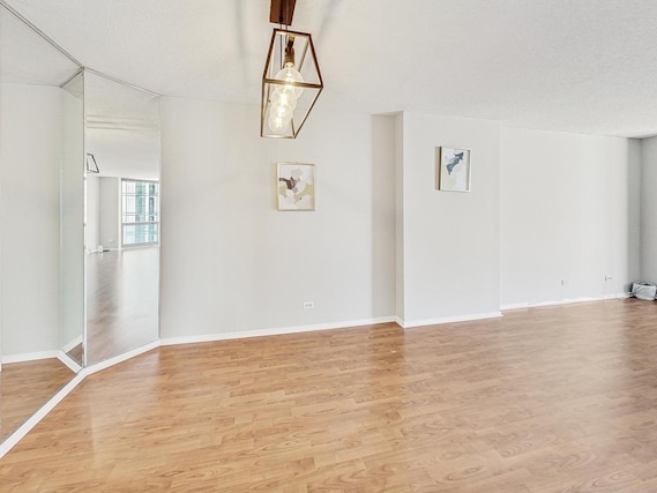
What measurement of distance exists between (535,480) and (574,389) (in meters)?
1.24

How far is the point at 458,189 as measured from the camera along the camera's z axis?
4.11 metres

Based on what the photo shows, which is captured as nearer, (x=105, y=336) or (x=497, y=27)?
(x=497, y=27)

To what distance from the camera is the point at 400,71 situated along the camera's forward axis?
278 centimetres

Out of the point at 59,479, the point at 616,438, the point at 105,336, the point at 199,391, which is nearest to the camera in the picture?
the point at 59,479

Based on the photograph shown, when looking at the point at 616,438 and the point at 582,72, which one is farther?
the point at 582,72

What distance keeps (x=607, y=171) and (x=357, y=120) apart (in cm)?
448

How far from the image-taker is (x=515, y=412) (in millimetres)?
2197

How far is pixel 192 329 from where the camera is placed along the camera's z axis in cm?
343

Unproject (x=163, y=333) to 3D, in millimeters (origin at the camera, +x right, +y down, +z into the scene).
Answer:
(-1798, 942, 3347)

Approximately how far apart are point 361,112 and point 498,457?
3583 millimetres

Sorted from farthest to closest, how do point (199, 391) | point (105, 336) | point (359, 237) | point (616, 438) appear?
point (359, 237) > point (105, 336) > point (199, 391) > point (616, 438)

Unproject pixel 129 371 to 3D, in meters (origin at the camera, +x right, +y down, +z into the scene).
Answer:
(-1.79, 1.12, 2.77)

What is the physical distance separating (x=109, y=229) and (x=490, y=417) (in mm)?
3734

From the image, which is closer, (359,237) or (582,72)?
(582,72)

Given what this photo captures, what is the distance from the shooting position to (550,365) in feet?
9.57

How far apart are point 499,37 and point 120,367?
13.5 feet

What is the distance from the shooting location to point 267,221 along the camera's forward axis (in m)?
3.64

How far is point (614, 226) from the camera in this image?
17.4 ft

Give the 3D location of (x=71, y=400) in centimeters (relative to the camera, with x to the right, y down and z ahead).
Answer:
(-194, 116, 231)

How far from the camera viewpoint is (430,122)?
3.97 meters

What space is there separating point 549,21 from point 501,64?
1.93ft

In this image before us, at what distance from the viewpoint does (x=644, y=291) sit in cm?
521
